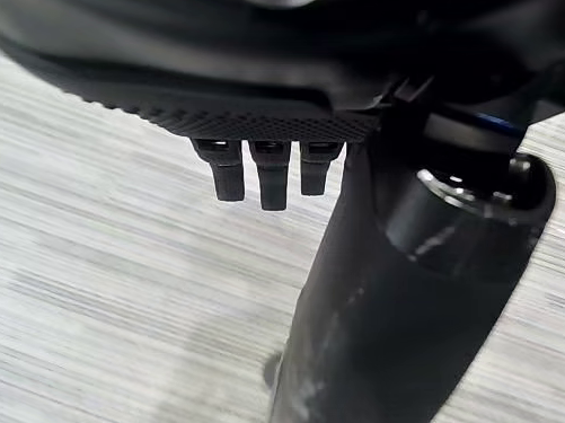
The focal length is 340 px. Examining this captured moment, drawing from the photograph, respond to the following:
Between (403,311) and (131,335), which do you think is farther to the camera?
(131,335)

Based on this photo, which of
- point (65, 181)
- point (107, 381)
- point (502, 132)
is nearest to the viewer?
point (502, 132)

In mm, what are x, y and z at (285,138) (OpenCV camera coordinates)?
(1, -19, 90)

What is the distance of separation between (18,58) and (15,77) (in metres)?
0.824

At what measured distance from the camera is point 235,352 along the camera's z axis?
0.588 m

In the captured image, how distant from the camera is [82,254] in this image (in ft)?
2.024

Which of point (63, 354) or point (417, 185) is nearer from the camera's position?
point (417, 185)

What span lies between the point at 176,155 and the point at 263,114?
64.0 cm

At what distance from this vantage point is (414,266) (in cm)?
7.2

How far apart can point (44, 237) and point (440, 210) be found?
2.316 ft

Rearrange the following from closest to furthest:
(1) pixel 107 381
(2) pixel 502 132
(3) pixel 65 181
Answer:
(2) pixel 502 132 → (1) pixel 107 381 → (3) pixel 65 181

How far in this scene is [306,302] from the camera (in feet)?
0.337

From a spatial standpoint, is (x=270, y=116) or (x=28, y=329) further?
(x=28, y=329)

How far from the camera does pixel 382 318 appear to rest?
0.082 meters

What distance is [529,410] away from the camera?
58.7 cm

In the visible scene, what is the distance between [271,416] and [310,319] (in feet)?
0.209

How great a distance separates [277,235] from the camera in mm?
648

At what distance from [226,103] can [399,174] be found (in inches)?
1.52

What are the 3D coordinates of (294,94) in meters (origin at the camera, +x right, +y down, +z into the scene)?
(0.002, -0.023, 0.065)

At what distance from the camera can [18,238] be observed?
617 mm

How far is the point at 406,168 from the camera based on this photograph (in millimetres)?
68

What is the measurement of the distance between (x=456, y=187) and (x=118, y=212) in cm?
66.0

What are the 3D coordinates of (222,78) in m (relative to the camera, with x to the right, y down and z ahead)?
(-0.011, -0.024, 0.062)
